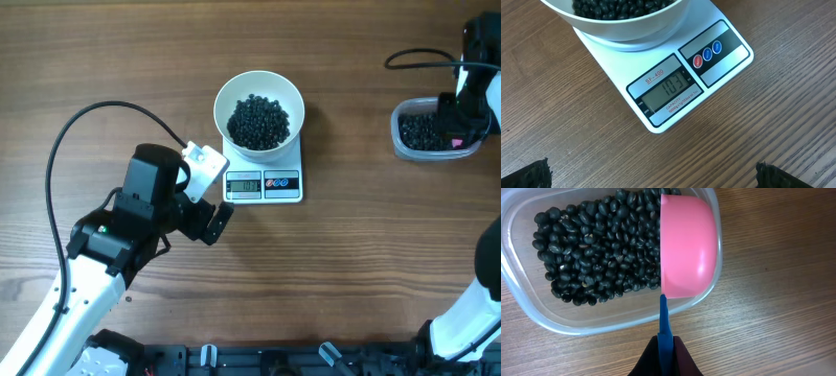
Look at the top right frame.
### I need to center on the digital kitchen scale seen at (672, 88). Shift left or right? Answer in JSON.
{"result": "right"}

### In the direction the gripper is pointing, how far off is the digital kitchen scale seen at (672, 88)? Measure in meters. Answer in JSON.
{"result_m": 0.151}

